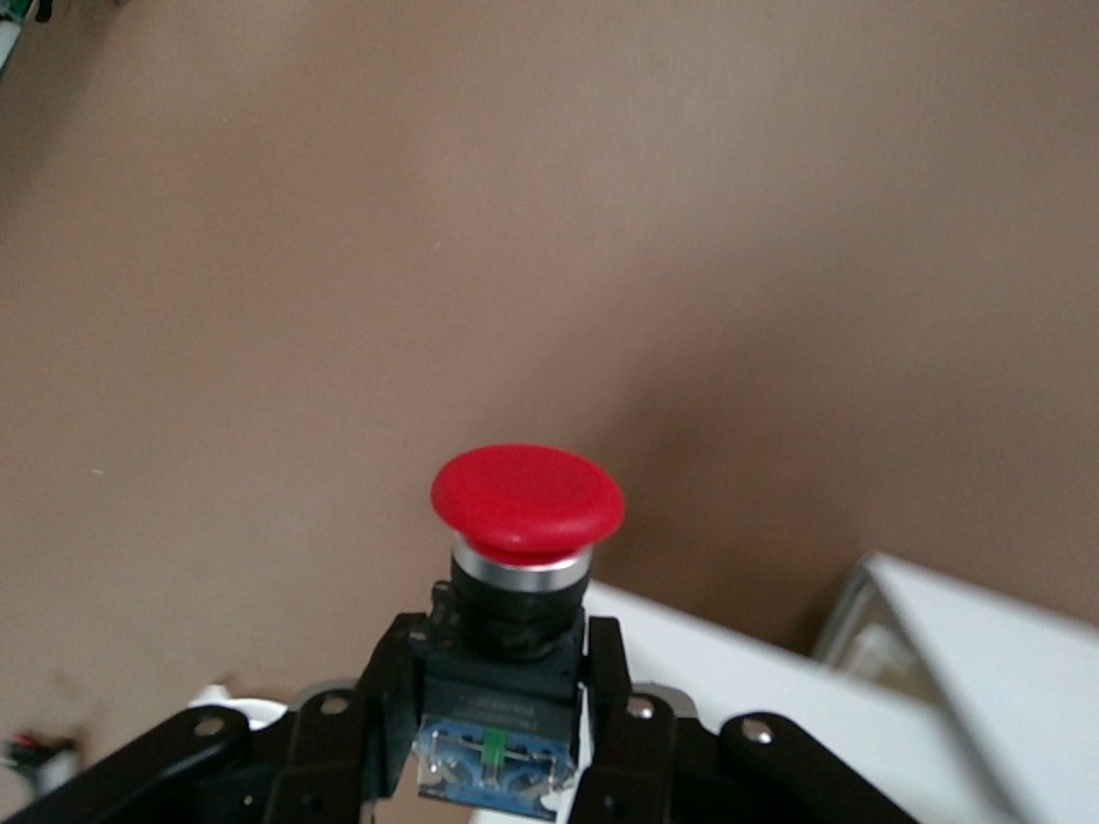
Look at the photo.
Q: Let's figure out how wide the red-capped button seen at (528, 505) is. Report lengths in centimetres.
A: 3.6 cm
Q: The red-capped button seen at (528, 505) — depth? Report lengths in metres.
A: 0.124 m
